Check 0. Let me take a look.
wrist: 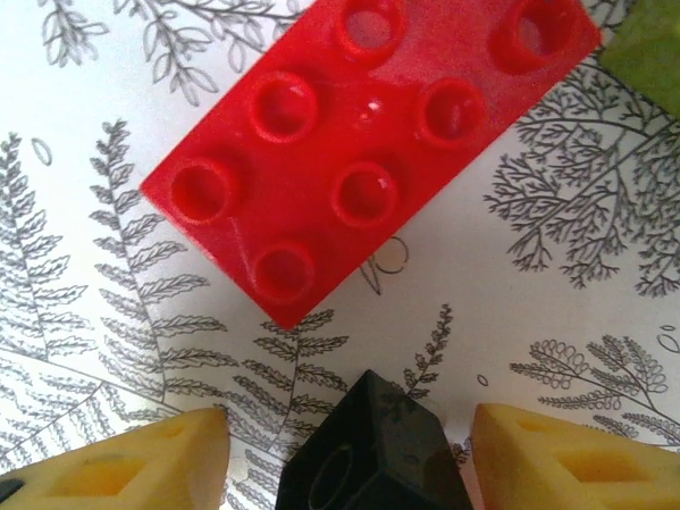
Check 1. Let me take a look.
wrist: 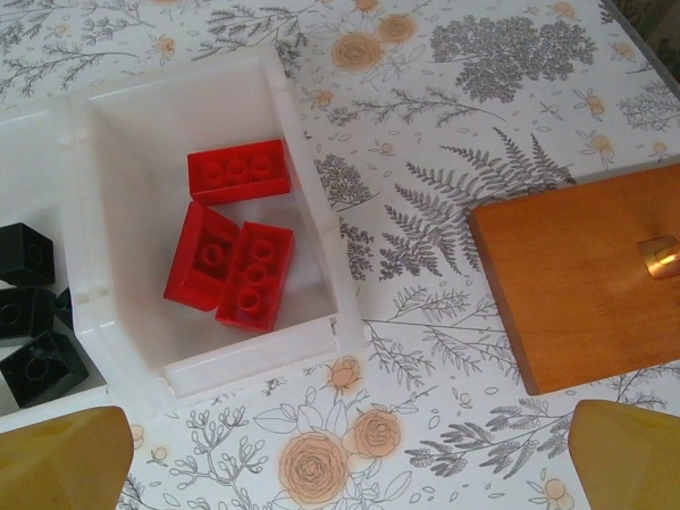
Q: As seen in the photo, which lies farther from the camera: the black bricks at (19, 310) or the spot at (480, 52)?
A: spot at (480, 52)
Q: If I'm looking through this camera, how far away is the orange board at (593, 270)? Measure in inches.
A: 10.6
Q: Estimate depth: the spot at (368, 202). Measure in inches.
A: 12.2
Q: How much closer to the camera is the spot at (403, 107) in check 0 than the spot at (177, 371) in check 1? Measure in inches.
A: 6.5
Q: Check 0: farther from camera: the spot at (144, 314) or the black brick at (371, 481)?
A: spot at (144, 314)
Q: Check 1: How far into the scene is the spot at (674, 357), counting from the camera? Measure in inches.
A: 9.9
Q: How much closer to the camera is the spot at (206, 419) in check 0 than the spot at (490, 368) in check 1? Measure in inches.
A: 7.3
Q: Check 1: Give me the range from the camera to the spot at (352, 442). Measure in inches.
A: 10.1
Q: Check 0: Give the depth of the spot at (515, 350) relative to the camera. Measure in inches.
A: 3.6
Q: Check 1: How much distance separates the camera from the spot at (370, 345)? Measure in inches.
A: 10.8
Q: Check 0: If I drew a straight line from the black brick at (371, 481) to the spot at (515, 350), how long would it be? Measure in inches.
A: 1.7
